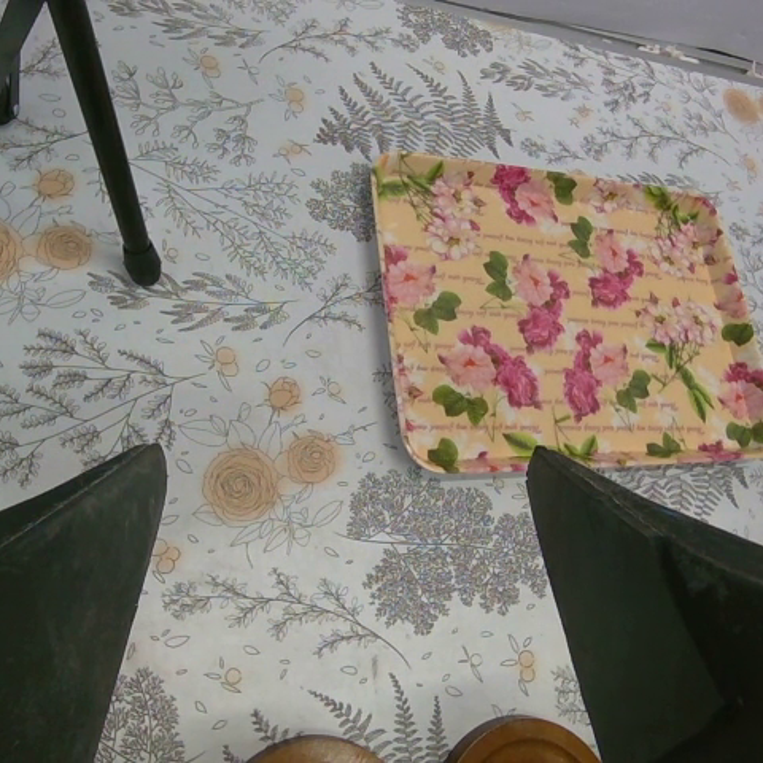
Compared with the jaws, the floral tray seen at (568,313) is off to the right.
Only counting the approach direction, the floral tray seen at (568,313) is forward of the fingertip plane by 23.0 cm.
